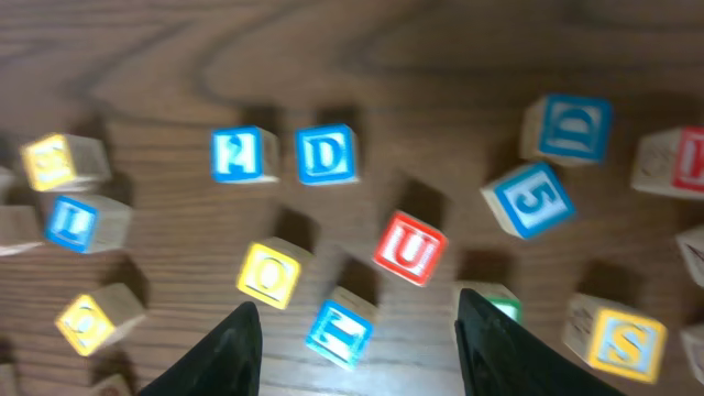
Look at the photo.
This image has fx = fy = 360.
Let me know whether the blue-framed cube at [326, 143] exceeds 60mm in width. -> no
